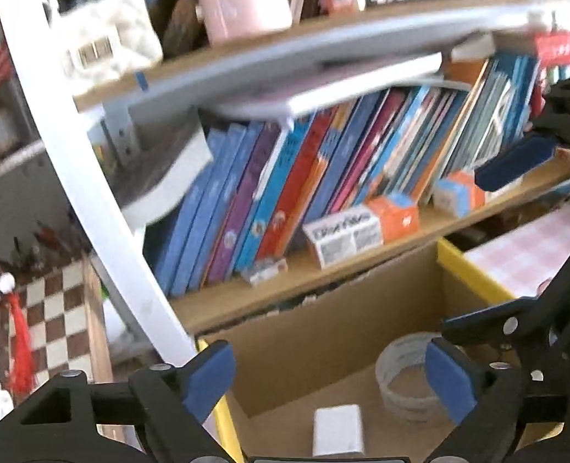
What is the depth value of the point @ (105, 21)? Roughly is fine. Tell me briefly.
Roughly 326 mm.
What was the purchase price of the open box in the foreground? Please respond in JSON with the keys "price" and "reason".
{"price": null, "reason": "The price of the box cannot be determined from the photo."}
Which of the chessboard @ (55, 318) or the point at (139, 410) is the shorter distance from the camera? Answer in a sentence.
I'd say the point at (139, 410).
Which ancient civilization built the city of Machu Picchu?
The Inca civilization
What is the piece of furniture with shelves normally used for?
It is normally used for storing and displaying books and other items.
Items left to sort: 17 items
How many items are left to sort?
There are 17 items left to sort.
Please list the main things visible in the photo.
Books, shelves, open box, roll of tape, small white object, checkered board, small cartons, dark gripper
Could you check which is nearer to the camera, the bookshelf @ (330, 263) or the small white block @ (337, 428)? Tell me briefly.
The small white block, by the look of it.
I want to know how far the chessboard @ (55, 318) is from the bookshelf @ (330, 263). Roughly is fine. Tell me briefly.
342 mm or so.
